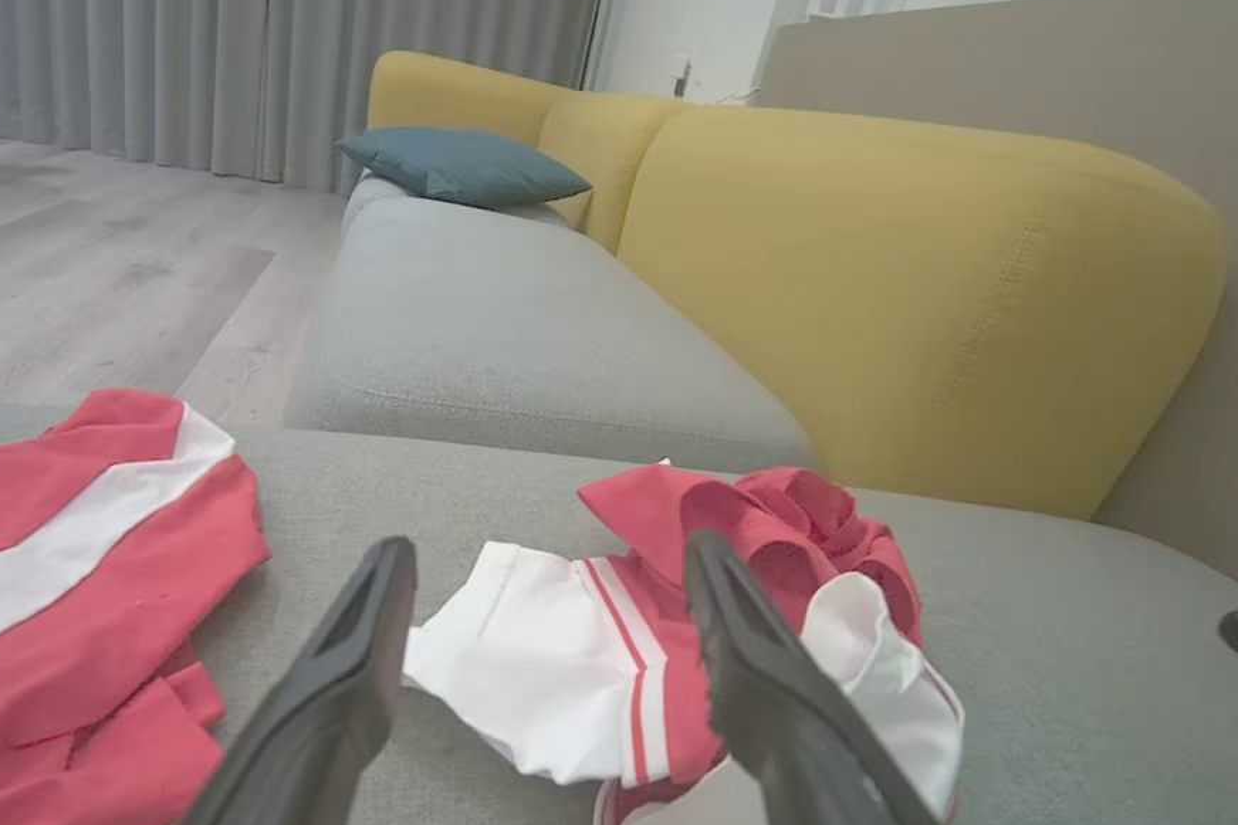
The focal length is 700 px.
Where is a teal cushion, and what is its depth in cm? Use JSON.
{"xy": [460, 165], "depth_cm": 159.6}
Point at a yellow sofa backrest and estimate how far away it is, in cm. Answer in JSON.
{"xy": [915, 283], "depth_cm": 70.8}
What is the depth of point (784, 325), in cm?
92.3
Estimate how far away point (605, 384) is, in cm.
71.4
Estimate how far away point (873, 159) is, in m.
0.826
